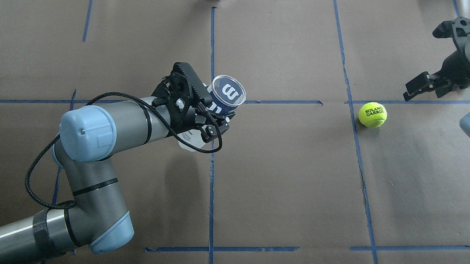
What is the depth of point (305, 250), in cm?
75.7
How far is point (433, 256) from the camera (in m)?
0.76
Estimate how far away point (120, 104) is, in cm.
46.8
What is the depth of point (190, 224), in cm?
77.7
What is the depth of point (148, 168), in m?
0.82
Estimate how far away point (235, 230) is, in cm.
76.9
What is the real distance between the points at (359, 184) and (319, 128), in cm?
18.1
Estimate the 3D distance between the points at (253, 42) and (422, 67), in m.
0.52
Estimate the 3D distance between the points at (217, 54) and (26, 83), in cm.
57.0
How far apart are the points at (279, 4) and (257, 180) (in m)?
0.60
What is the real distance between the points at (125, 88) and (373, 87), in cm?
73.1
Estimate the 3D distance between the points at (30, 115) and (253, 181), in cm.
65.2
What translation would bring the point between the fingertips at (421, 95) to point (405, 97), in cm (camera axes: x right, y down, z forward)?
-5.3, 0.7, -2.0
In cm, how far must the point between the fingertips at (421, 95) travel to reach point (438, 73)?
11.1
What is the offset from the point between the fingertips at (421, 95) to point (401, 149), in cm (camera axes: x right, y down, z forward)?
-0.6, 13.6, 7.6
